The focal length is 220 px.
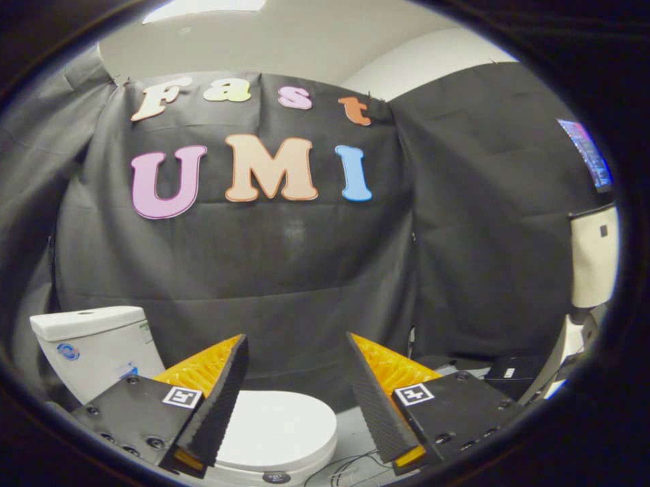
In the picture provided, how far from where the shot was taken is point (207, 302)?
23.75 inches

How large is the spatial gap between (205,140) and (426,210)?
1.050m

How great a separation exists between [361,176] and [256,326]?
79.6cm

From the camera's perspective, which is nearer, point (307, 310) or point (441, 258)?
point (307, 310)

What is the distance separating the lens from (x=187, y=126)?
60.2 cm

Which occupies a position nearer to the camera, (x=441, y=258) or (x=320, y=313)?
(x=320, y=313)

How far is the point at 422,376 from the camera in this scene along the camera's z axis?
0.264 ft

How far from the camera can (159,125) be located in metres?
0.555

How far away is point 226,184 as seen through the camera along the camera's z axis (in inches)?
25.87

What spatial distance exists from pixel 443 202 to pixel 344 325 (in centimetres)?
81.3

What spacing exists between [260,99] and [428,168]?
911 mm

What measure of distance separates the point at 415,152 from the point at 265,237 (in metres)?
0.983

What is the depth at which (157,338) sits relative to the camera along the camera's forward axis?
0.502 m

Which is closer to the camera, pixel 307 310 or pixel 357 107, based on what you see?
pixel 307 310

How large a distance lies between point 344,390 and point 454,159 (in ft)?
4.497

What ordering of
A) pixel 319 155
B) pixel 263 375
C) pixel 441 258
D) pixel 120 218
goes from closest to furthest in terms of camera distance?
pixel 120 218
pixel 263 375
pixel 319 155
pixel 441 258

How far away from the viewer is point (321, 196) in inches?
32.24

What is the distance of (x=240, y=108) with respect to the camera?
0.697m

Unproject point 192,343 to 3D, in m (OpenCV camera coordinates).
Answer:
(-0.419, 0.374, 0.553)

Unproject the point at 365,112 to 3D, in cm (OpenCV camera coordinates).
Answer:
(25.1, -84.4, 103.2)

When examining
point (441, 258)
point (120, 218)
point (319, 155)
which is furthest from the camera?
point (441, 258)

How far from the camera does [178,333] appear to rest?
0.539 m

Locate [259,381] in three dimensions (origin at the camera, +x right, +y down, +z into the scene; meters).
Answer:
(-0.220, 0.573, 0.626)
